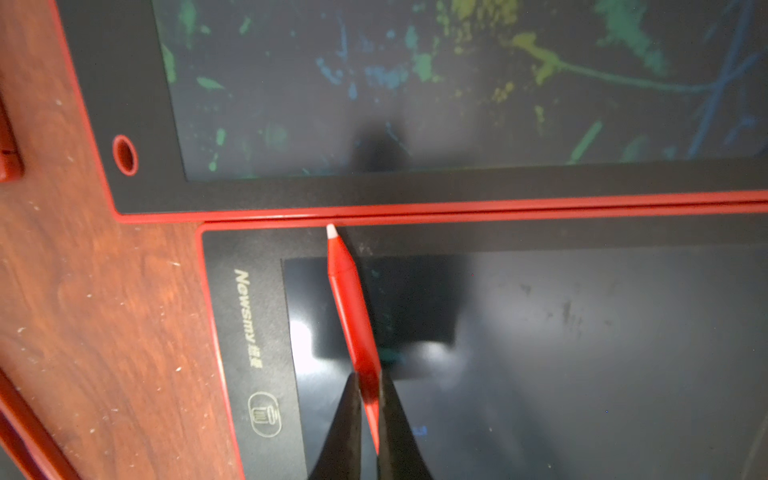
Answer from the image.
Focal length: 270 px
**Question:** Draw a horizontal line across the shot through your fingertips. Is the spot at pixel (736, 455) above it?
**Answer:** No.

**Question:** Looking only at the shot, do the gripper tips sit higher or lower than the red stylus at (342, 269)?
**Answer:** The gripper tips are lower in the shot.

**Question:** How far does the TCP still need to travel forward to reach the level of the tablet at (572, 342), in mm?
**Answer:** I'd say 5 millimetres.

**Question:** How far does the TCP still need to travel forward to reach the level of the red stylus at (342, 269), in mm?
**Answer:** I'd say 6 millimetres.

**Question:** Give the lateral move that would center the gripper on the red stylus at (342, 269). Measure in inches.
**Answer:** About 0.4 inches to the left.

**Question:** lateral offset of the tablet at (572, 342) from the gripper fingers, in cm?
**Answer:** 6.7 centimetres to the right, roughly.

